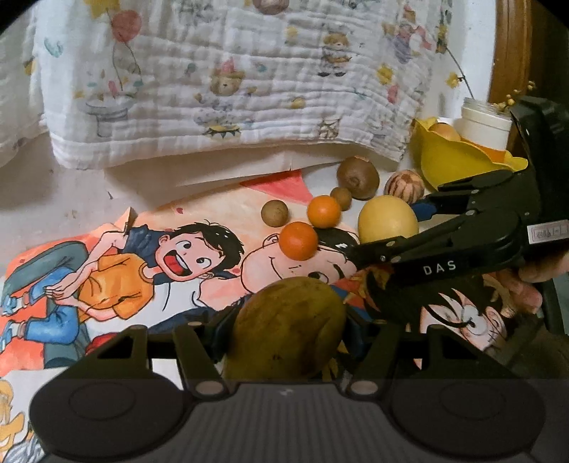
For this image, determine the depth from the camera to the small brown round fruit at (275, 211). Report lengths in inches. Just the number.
10.0
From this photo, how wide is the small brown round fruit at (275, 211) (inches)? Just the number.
1.1
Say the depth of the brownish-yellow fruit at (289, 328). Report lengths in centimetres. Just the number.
11.1
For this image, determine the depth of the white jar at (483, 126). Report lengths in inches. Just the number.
10.2
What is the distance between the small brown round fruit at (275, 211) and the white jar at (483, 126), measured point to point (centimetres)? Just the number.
31.0
